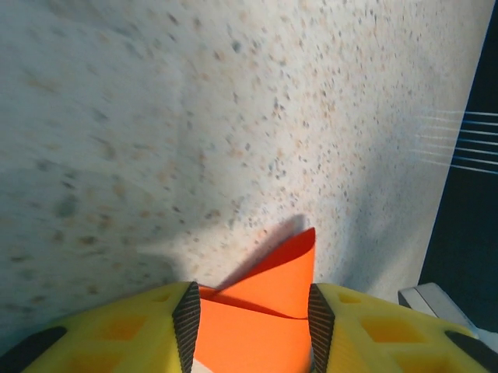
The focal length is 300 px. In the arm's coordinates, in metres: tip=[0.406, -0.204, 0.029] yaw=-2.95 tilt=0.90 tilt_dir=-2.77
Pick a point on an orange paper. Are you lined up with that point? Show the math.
Orange paper: pixel (253, 328)
Going straight down, the gripper lands at: (210, 273)
Gap right in the picture ~ 0.018 m
Gap up in the picture ~ -0.035 m
Picture right, in the arm's axes = (cos(yaw), sin(yaw)) = (cos(-2.95), sin(-2.95)) = (-0.982, -0.190)
Picture up, in the arm's axes = (-sin(yaw), cos(yaw)) = (0.190, -0.982)
Move = gap right * picture right + gap up * picture up = 0.018 * (-0.982, -0.190) + (-0.035) * (0.190, -0.982) = (-0.024, 0.031) m
Goal = tip + move = (0.406, -0.204) + (-0.024, 0.031) = (0.382, -0.173) m
Distance to move = sqrt((-0.024)**2 + 0.031**2) = 0.039 m
Lined up (within 0.02 m)? 0.039 >= 0.02, so no
